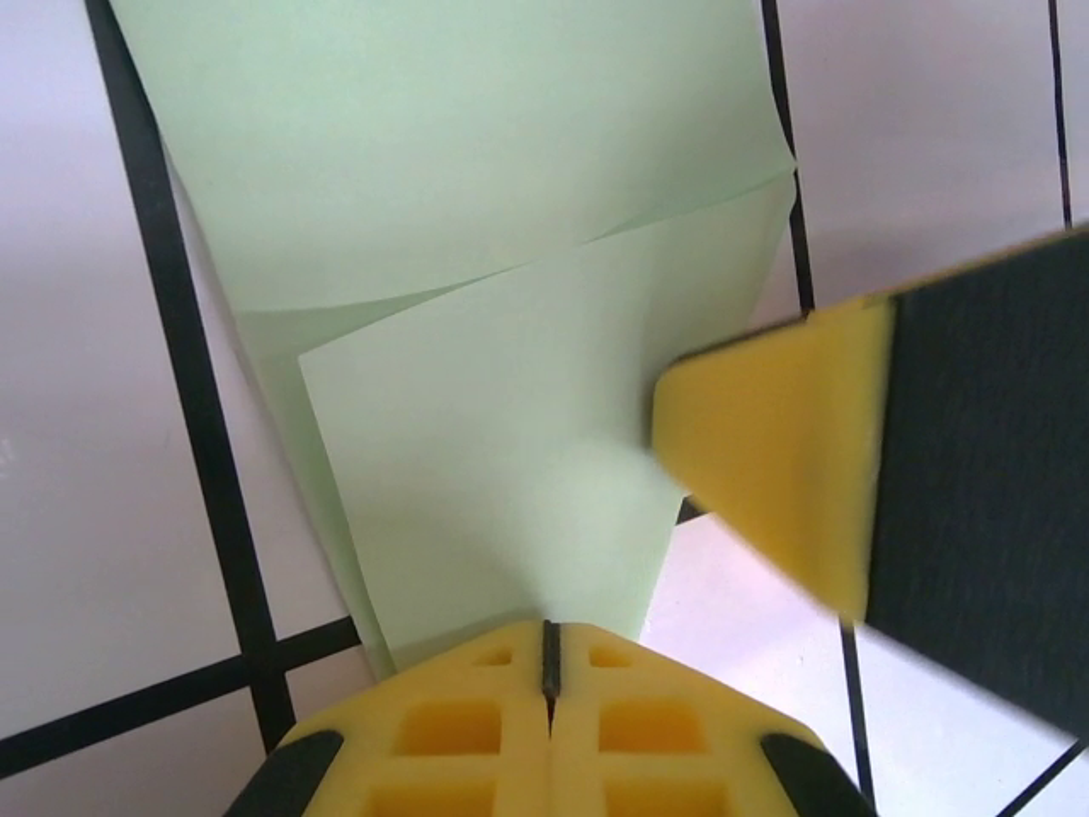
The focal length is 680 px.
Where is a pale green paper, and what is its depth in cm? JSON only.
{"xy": [482, 416], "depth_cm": 9.1}
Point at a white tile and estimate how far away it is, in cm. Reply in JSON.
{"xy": [111, 586], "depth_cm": 7.1}
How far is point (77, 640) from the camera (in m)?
0.069
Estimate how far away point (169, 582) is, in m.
0.073
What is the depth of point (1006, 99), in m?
0.153
